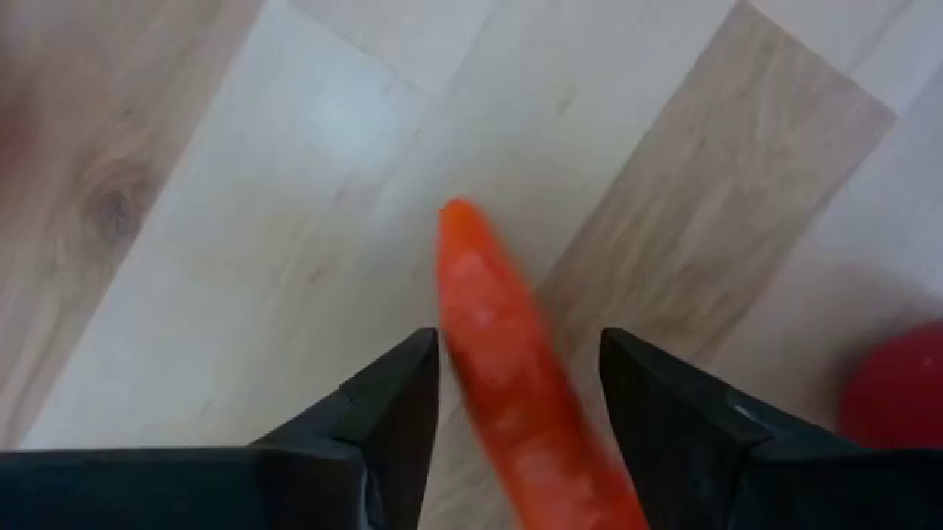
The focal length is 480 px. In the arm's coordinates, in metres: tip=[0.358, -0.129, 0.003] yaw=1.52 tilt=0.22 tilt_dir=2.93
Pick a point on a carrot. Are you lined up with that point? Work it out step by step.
Carrot: at (509, 384)
Going straight down, the gripper lands at: (520, 352)
Offset right in the image ≈ -0.004 m
Offset up in the image ≈ -0.003 m
Image right, in the arm's axes = (cos(yaw), sin(yaw)) = (cos(1.52), sin(1.52)) = (0.051, 0.999)
Image up, in the arm's axes = (-sin(yaw), cos(yaw)) = (-0.999, 0.051)
Move = offset right × image right + offset up × image up = -0.004 × (0.051, 0.999) + (-0.003) × (-0.999, 0.051) = (0.003, -0.004) m
Goal = tip + move = (0.358, -0.129) + (0.003, -0.004) = (0.361, -0.133) m
Distance to move = √(0.003² + (-0.004)²) = 0.005 m
Lined up (within 0.02 m)? 0.005 < 0.02, so yes
